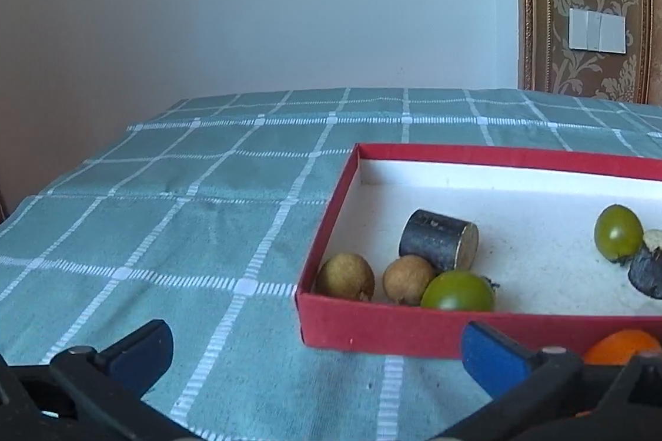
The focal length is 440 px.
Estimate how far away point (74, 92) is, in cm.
80.3
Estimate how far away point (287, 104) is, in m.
0.614
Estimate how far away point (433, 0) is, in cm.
76.3
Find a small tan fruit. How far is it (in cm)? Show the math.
Position in the image: (345, 276)
Edge pixels: (319, 272), (374, 279)
Span in pixels = sqrt((374 - 319)^2 + (279 - 272)^2) = 55 px
True span ≈ 2.8 cm
Distance = focal length * true span / span in pixels = 440 * 2.8 / 55 = 22.4 cm
